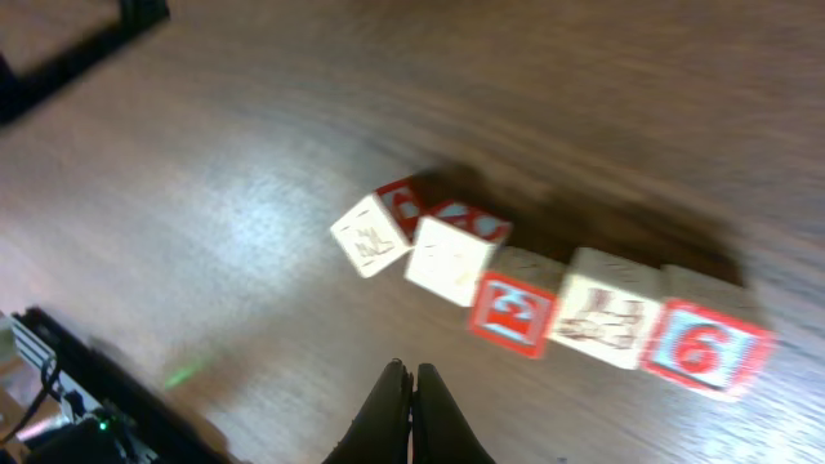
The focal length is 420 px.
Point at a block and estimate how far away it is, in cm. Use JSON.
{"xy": [611, 288], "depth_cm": 14.1}
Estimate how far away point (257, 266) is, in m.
0.271
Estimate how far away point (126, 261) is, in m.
0.347
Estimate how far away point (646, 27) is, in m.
0.140
